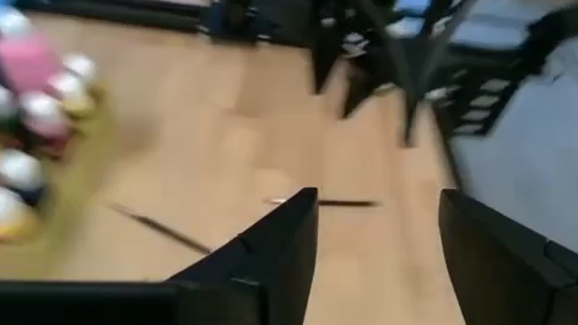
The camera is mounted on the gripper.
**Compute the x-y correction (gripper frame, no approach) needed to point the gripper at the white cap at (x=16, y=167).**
left by 12.3 inches, down by 3.8 inches

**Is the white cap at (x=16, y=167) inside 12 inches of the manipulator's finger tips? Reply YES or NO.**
NO

